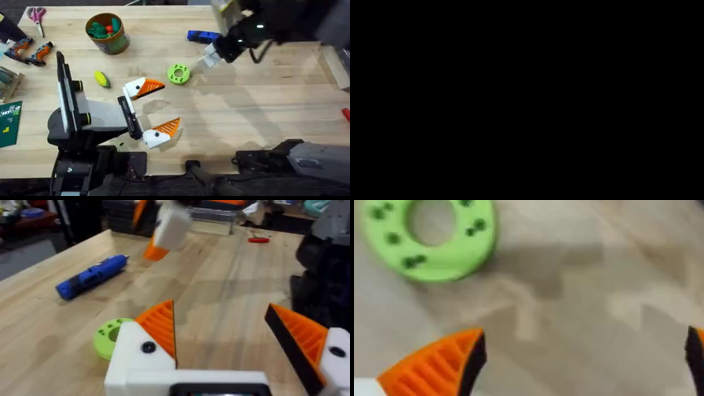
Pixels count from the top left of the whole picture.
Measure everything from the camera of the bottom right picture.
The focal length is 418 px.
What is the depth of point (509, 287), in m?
0.329
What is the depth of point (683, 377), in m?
0.365
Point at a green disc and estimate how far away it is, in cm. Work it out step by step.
Location: (428, 216)
Endpoints: (362, 217), (494, 217)
Size in the image = 494 − 362 = 132 px
Physical size ≈ 8.9 cm
Distance from the camera = focal length × physical size ÷ size in the image = 418 × 8.9 ÷ 132 = 28.2 cm
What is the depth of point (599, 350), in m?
0.350
